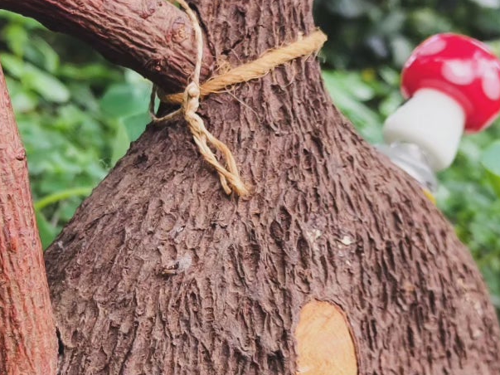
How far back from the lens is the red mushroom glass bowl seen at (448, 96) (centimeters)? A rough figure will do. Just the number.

34

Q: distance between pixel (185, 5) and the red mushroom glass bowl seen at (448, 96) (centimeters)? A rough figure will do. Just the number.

8

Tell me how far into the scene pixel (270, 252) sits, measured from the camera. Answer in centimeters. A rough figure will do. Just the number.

29

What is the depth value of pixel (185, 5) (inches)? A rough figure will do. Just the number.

12

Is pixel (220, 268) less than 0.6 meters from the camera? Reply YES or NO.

YES

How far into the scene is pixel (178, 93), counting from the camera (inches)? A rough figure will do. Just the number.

12

